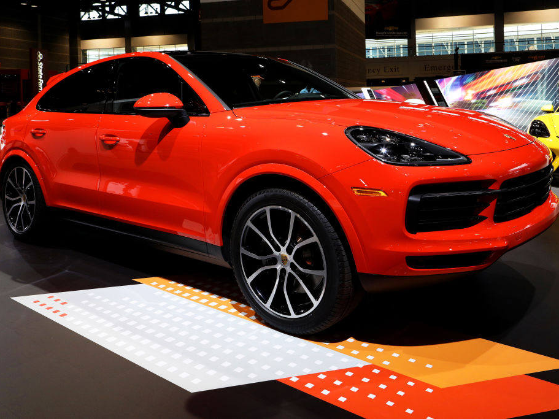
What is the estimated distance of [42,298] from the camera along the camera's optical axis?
3.13m

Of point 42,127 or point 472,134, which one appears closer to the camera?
point 472,134

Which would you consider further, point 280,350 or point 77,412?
point 280,350

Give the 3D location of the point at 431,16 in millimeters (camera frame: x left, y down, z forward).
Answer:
(-10332, -13180, 38189)

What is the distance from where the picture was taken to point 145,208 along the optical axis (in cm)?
313

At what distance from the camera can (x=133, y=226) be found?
325cm

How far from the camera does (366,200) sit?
7.20 feet

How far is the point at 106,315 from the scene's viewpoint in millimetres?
2864

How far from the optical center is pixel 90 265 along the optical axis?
12.4 feet

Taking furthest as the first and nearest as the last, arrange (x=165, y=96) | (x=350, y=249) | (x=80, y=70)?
(x=80, y=70), (x=165, y=96), (x=350, y=249)

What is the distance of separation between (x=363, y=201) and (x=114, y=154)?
1699 millimetres

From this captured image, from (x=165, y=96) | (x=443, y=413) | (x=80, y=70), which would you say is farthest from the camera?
(x=80, y=70)

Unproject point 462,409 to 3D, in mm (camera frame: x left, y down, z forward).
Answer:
(-630, 689, 1931)

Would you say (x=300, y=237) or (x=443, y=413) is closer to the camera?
(x=443, y=413)

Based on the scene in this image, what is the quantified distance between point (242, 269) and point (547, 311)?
5.08 feet

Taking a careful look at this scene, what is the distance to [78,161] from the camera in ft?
11.6

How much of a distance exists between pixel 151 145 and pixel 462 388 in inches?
76.6

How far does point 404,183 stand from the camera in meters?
2.14

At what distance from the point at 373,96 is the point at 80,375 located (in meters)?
7.71

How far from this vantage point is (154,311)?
2907 millimetres

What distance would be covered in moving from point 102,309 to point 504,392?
1982 mm

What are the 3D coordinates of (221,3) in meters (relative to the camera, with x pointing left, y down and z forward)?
(1.44, -5.09, 13.75)

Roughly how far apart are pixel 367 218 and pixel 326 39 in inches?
473
